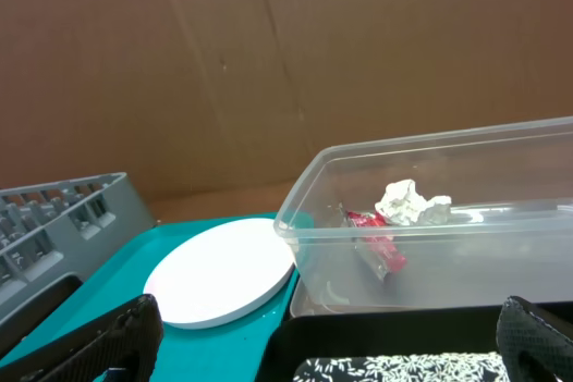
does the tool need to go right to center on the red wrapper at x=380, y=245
yes
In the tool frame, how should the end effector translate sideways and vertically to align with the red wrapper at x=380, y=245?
41mm right; 89mm down
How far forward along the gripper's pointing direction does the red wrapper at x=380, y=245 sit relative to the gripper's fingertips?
about 164mm
